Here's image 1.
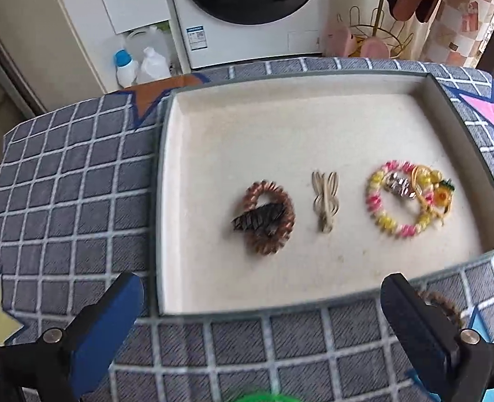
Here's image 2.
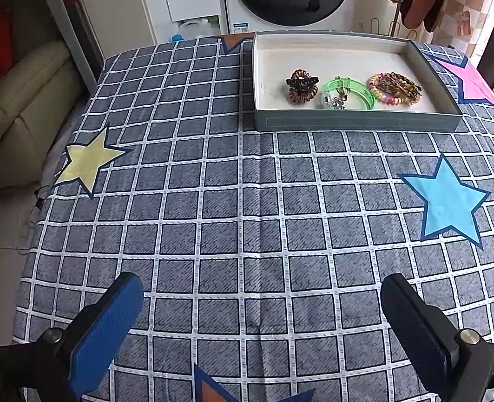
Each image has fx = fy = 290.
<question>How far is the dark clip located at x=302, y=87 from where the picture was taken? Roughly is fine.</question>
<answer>Approx. 36cm.</answer>
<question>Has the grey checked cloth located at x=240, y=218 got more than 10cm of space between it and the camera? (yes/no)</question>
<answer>Yes.</answer>
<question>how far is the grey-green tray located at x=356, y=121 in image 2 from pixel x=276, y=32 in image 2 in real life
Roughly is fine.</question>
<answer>Approx. 23cm.</answer>
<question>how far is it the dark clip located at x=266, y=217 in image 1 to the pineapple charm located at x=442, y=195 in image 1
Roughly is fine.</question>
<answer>Approx. 16cm.</answer>
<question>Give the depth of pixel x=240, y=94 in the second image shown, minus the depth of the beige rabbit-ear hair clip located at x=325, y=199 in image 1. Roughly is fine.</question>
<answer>16cm.</answer>
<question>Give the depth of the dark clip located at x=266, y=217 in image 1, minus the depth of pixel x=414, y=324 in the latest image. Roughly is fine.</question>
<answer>14cm.</answer>
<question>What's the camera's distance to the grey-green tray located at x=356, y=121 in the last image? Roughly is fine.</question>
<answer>Approx. 33cm.</answer>
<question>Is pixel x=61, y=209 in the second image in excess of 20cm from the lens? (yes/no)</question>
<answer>Yes.</answer>
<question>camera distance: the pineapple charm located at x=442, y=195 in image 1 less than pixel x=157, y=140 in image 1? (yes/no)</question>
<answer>Yes.</answer>
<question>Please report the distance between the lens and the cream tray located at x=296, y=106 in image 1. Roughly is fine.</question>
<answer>Approx. 28cm.</answer>
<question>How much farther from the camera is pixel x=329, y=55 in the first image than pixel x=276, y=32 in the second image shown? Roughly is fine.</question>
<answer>66cm.</answer>
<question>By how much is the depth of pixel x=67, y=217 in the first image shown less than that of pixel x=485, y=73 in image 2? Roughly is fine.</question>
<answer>54cm.</answer>
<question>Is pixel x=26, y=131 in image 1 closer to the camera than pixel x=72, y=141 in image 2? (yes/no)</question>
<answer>Yes.</answer>
